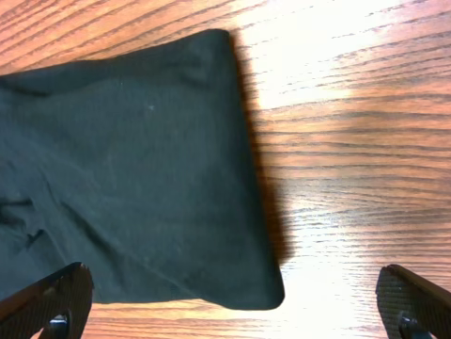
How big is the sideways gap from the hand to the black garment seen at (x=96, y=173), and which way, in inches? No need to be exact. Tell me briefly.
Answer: Taken left-right from the claw, the black garment seen at (x=96, y=173) is located 4 in left.
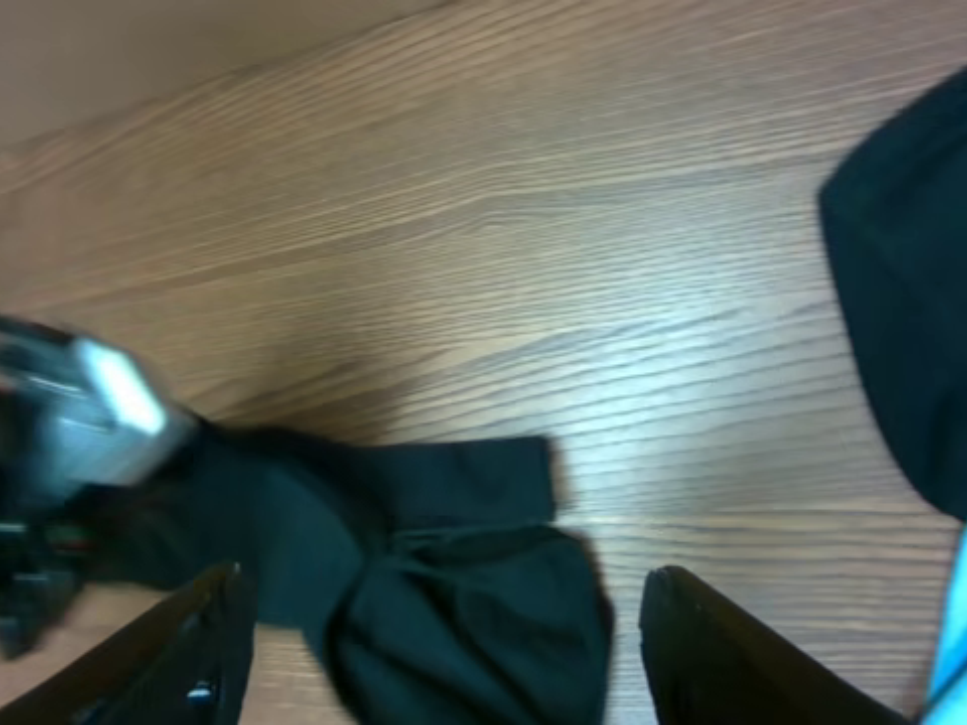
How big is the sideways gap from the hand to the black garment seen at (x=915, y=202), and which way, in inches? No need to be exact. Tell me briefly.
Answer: Taken left-right from the claw, the black garment seen at (x=915, y=202) is located 10 in right.
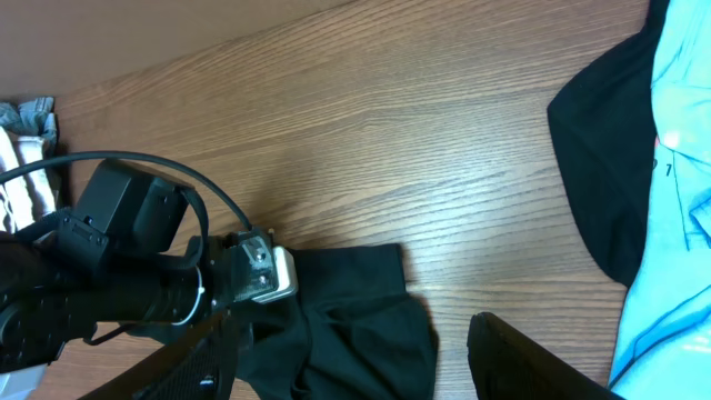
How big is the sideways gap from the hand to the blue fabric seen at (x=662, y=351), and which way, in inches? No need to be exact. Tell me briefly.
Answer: Taken left-right from the claw, the blue fabric seen at (x=662, y=351) is located 11 in right.
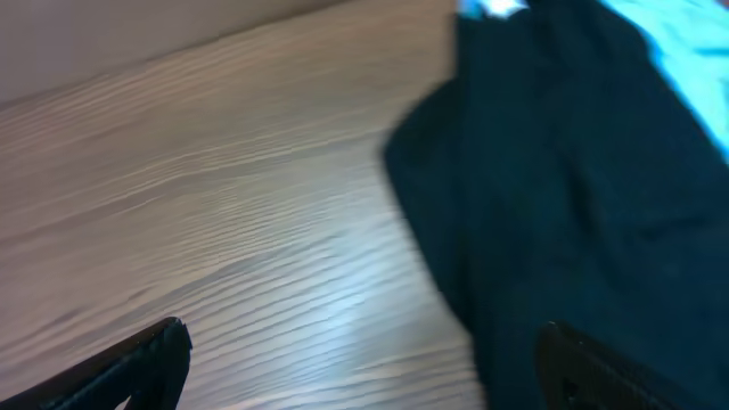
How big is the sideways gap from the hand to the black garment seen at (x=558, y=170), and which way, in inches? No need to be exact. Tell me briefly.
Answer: Taken left-right from the claw, the black garment seen at (x=558, y=170) is located 7 in right.
